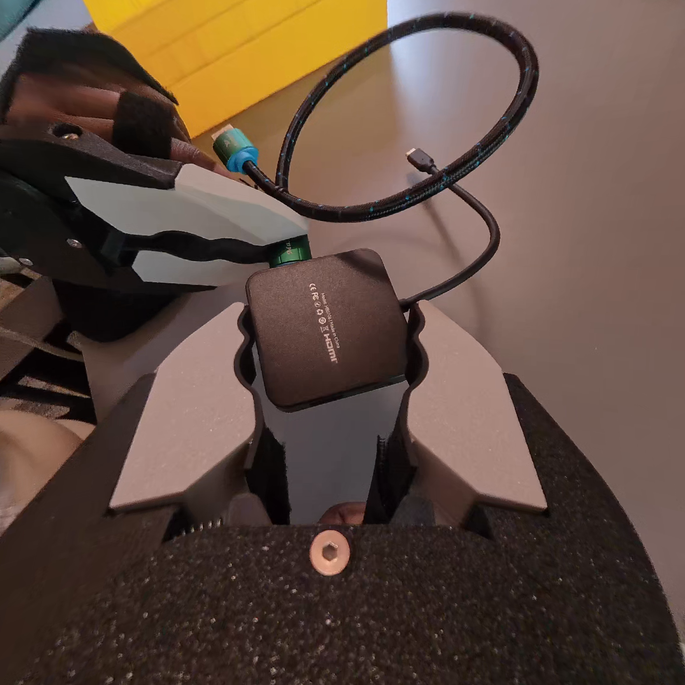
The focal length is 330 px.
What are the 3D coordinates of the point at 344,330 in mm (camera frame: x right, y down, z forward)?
(0, -6, 130)

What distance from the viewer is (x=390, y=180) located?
0.25 meters

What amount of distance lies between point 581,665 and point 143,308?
0.29 meters

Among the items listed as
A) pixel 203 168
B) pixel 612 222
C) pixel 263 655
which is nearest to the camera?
pixel 263 655

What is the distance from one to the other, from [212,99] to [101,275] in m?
0.24

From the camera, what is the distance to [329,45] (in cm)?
30.6

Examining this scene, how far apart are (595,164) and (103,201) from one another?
0.917 feet

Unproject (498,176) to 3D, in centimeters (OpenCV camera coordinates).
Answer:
(10.8, -11.7, 22.6)

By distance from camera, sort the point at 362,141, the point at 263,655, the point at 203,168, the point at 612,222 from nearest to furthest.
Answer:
1. the point at 263,655
2. the point at 203,168
3. the point at 612,222
4. the point at 362,141

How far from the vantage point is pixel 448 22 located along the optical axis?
0.443 ft

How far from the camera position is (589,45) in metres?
0.25

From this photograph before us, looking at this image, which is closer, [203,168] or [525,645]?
[525,645]

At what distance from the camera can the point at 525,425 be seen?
7.8 centimetres

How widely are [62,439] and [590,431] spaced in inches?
13.87

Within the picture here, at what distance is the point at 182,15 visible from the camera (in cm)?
24.3

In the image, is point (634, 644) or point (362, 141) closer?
point (634, 644)

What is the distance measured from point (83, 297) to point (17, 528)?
26.5 centimetres

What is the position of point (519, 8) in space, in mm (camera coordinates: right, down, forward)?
(157, -299, 280)

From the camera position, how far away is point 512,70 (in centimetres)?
25.7

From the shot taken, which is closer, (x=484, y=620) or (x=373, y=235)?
(x=484, y=620)

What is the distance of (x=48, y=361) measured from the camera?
38.1cm

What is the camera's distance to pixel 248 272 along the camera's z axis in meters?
0.16

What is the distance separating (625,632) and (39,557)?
0.09 meters
